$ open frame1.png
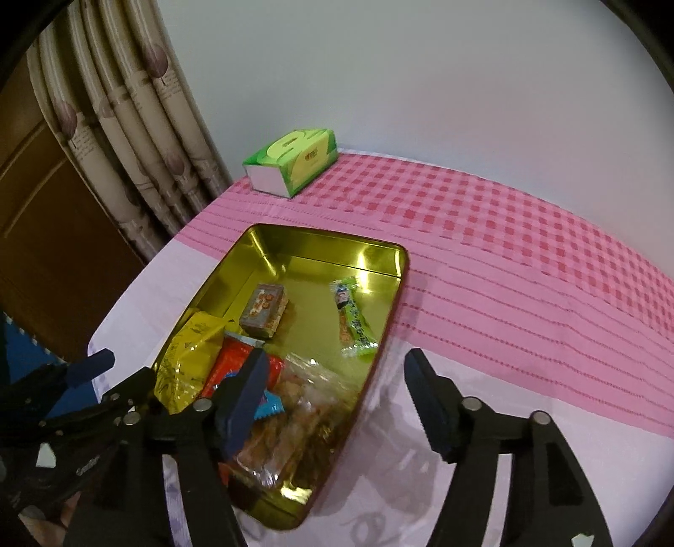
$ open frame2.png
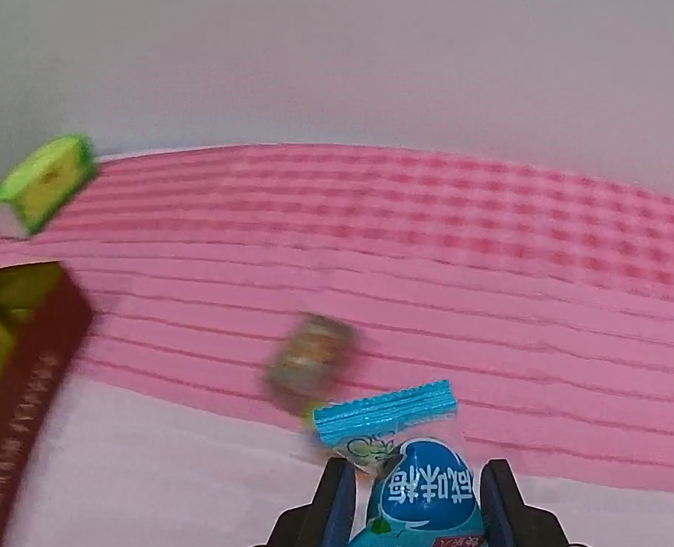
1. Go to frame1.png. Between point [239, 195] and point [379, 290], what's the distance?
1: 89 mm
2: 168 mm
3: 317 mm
3
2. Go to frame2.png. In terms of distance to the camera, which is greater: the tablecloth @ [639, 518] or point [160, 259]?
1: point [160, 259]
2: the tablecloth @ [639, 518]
1
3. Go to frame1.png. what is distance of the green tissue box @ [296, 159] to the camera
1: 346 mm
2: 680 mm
1
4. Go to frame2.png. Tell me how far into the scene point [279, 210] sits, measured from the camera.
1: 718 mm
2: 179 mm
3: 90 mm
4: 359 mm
4
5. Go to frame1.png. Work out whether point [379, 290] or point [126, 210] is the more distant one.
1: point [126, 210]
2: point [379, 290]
1
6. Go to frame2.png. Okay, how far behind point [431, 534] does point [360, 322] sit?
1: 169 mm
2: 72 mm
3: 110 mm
1
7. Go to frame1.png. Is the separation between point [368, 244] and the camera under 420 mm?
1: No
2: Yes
2
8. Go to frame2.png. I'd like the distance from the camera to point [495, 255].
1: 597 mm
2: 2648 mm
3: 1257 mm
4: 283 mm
4
